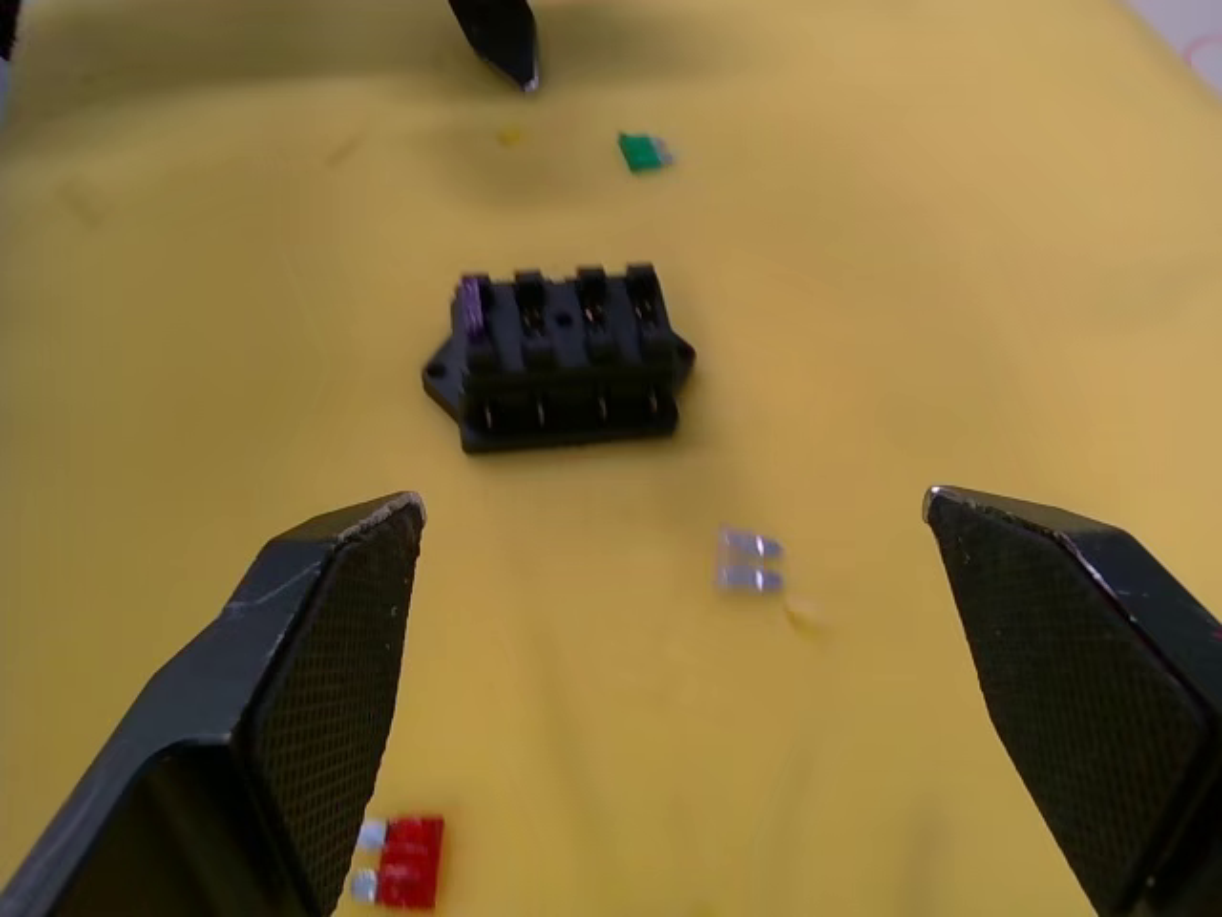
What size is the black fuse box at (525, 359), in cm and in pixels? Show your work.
Actual size ≈ 7.9 cm
Edges: (423, 368), (690, 347)
Size in the image = √((690 − 423)² + (368 − 347)²) = 268 px
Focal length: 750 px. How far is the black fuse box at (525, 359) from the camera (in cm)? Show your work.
Depth = focal length × actual size ÷ size in the image = 750 × 7.9 ÷ 268 = 22.1 cm
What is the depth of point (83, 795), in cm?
5.3
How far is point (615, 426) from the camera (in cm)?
21.6
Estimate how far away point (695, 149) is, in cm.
28.5
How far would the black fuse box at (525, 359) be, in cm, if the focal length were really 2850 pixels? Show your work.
Depth = focal length × actual size ÷ size in the image = 2850 × 7.9 ÷ 268 = 84.0 cm
